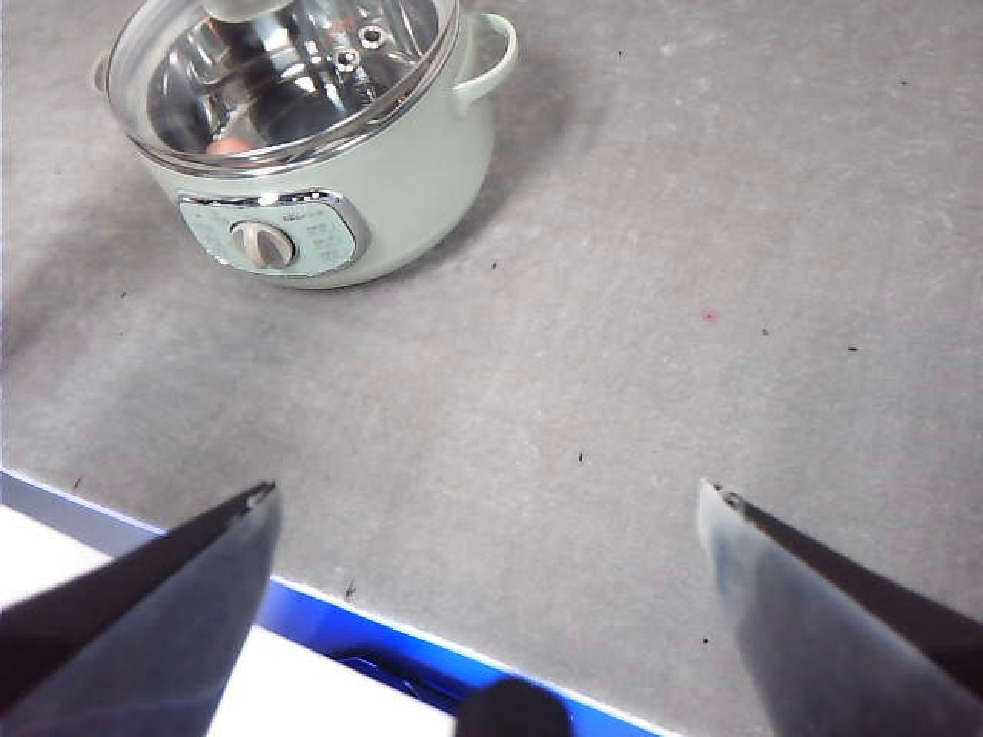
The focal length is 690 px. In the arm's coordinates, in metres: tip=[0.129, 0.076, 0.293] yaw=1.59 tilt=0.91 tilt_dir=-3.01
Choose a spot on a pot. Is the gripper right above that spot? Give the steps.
Pot: pixel (323, 138)
Spot straight below the gripper: (571, 679)
Offset right in the image ≈ -0.124 m
Offset up in the image ≈ 0.270 m
Image right, in the arm's axes = (cos(yaw), sin(yaw)) = (cos(1.59), sin(1.59)) = (-0.019, 1.000)
Image up, in the arm's axes = (-sin(yaw), cos(yaw)) = (-1.000, -0.019)
Move = offset right * image right + offset up * image up = -0.124 * (-0.019, 1.000) + 0.270 * (-1.000, -0.019) = (-0.268, -0.129) m
Target = tip + move = (0.129, 0.076) + (-0.268, -0.129) = (-0.139, -0.053) m
Length of the move = sqrt((-0.268)^2 + (-0.129)^2) = 0.297 m
Lined up (within 0.02 m)? 0.297 >= 0.02, so no
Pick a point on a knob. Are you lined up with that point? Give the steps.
Knob: pixel (264, 244)
Spot straight below the gripper: (571, 679)
Offset right in the image ≈ -0.176 m
Offset up in the image ≈ 0.240 m
Image right, in the arm's axes = (cos(yaw), sin(yaw)) = (cos(1.59), sin(1.59)) = (-0.019, 1.000)
Image up, in the arm's axes = (-sin(yaw), cos(yaw)) = (-1.000, -0.019)
Move = offset right * image right + offset up * image up = -0.176 * (-0.019, 1.000) + 0.240 * (-1.000, -0.019) = (-0.237, -0.181) m
Target = tip + move = (0.129, 0.076) + (-0.237, -0.181) = (-0.108, -0.105) m
Length of the move = sqrt((-0.237)^2 + (-0.181)^2) = 0.298 m
Lined up (within 0.02 m)? 0.298 >= 0.02, so no
